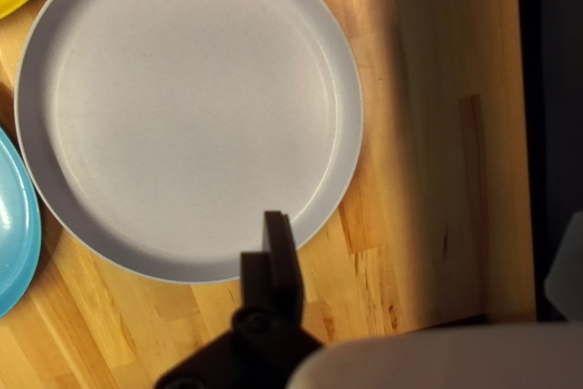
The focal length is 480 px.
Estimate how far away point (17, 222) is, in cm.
39.5
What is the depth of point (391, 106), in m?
0.362
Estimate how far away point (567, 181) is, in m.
0.386
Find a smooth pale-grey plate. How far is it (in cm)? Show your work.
Pixel: (188, 100)
Endpoints: (19, 141), (360, 141)
Size in the image = 360 - 19 = 341 px
Actual size: about 25.1 cm
Distance = focal length * actual size / size in the image = 480 * 25.1 / 341 = 35.3 cm
